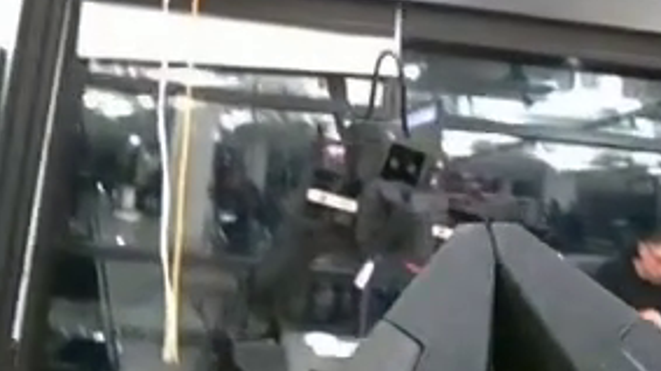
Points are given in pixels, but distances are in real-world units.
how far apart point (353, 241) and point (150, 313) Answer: About 345 centimetres, straight-line.
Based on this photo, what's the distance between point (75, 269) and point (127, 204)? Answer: It's about 41 centimetres.
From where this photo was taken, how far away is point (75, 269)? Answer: Its depth is about 404 centimetres.
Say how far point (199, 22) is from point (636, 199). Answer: Roughly 256 centimetres in a straight line.
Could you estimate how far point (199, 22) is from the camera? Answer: 397 centimetres, roughly.
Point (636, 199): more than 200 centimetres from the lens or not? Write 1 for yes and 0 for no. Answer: 1
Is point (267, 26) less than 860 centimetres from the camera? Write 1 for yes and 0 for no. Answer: 1
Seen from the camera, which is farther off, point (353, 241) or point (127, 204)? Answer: Point (127, 204) is farther.
